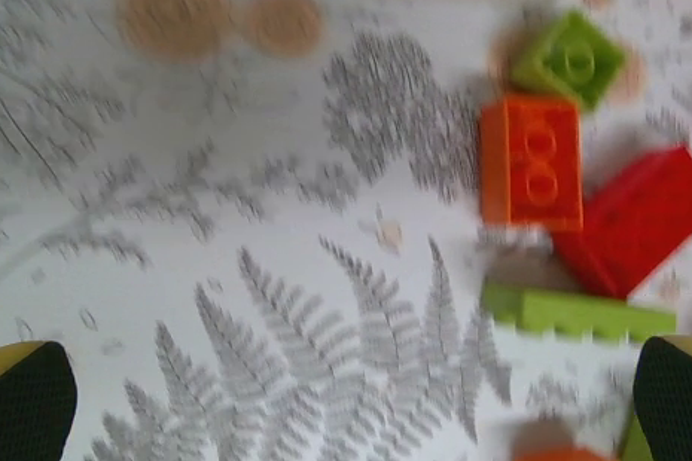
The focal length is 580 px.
Which way along the left-right axis of the frame is the green brick at column 572, row 60 from the hand? right
In this wrist camera shot, should the orange brick at column 530, row 161 be moved to the right or to the left to line up with the gripper? left
Which is it in the photo: is the orange brick at column 530, row 161 up or down from the green brick at column 572, row 60? down
